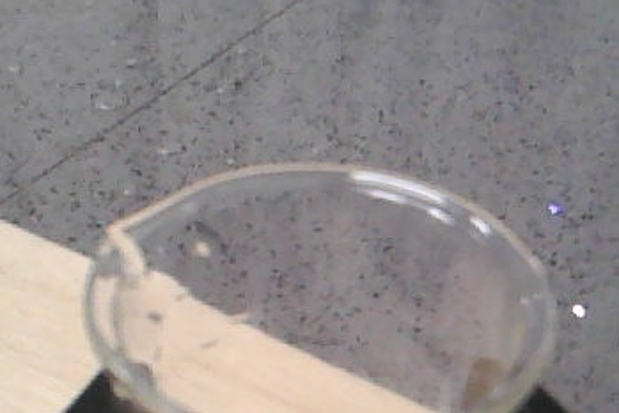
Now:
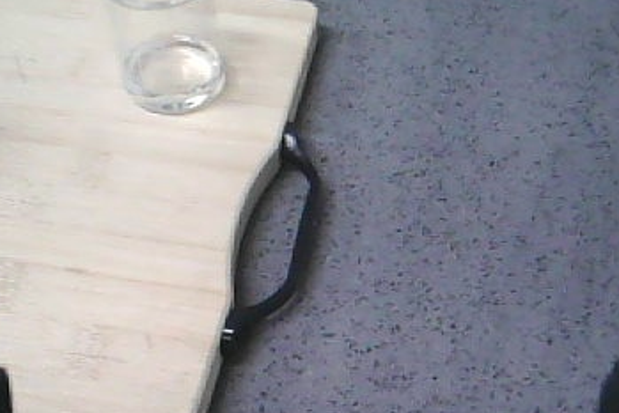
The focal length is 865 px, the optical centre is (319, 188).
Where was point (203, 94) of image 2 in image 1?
out of view
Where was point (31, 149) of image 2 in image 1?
out of view
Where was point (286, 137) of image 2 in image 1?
out of view
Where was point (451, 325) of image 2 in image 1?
out of view
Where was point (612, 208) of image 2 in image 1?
out of view
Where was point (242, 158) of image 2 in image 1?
out of view
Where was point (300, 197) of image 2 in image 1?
out of view
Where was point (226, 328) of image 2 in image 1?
out of view
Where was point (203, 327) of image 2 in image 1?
out of view
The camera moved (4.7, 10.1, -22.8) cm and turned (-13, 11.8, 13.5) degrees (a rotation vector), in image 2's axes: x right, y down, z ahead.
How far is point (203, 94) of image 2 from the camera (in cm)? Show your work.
Same point in image 1: out of view, so can't triangulate
Depth by eye ~ 37.4 cm
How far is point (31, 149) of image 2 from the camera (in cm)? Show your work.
Same point in image 1: out of view, so can't triangulate
Depth by eye ~ 35.6 cm
